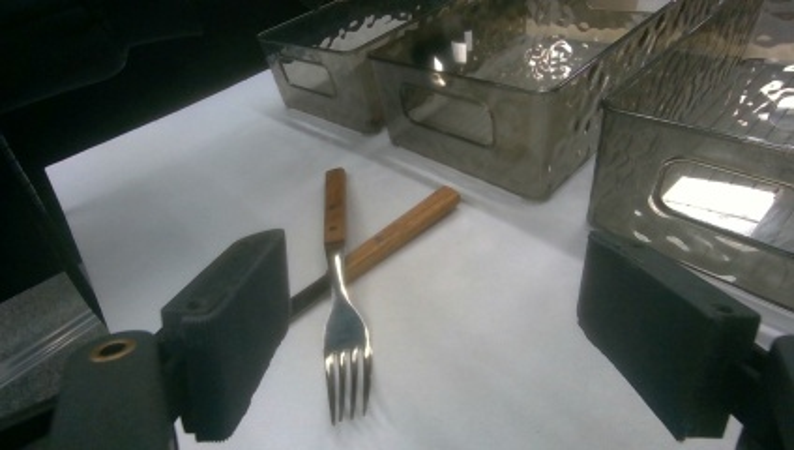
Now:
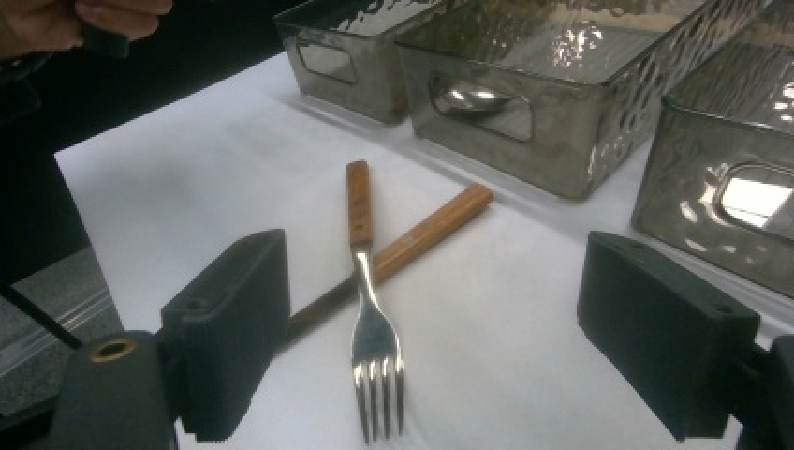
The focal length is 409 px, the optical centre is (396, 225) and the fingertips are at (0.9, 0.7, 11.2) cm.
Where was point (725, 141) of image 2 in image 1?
[656, 139]
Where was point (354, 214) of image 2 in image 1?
[329, 217]
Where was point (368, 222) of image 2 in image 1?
[341, 224]
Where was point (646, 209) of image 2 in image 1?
[599, 205]
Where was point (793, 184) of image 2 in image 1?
[713, 176]
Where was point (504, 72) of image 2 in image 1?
[465, 81]
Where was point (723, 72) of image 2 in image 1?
[664, 78]
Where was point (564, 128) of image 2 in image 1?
[522, 133]
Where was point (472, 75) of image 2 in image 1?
[439, 86]
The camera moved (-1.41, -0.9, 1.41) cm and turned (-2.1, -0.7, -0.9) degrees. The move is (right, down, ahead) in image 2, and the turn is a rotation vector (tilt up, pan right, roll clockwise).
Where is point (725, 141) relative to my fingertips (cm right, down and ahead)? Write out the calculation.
In image 1: (656, 139)
Lens distortion: small
Without the rotation = (656, 139) rotated by (2.1, 0.7, 0.9) degrees = (667, 127)
Shift in x = 667 - 725 = -58 px
Pixels from centre = 667 - 396 = 271 px
Depth = (focal length * move right - pixels from centre * move ahead) / shift = (409 * (-1.41) - 271 * 1.41) / (-58) = (-576.69 - 382.11) / (-58) = -958.8 / (-58) = 16.5 cm
Right of the camera ≈ 13.5 cm
Down from the camera ≈ -3.4 cm
From the fingertips = (right, down, depth) - fingertips = (13.5, -3.4, 16.5) - (0.9, 0.7, 11.2) = (12.6, -4.1, 5.3) cm
Between the fingers? no
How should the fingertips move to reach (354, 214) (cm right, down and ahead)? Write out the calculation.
In image 1: (329, 217)
Lens distortion: small
Without the rotation = (329, 217) rotated by (2.1, 0.7, 0.9) degrees = (334, 201)
Shift in x = 334 - 354 = -20 px
Pixels from centre = 334 - 396 = -62 px
Depth = (focal length * move right - pixels from centre * move ahead) / shift = (409 * (-1.41) - (-62) * 1.41) / (-20) = (-576.69 - (-87.42)) / (-20) = -489.27 / (-20) = 24.5 cm
Right of the camera = (x - centre x) * depth / focal length = (354 - 396) * 24.5 / 409 = -2.5 cm
Down from the camera = (y - centre y) * depth / focal length = (214 - 225) * 24.5 / 409 = -0.7 cm
From the fingertips = (right, down, depth) - fingertips = (-2.5, -0.7, 24.5) - (0.9, 0.7, 11.2) = (-3.4, -1.4, 13.3) cm
Between the fingers? no
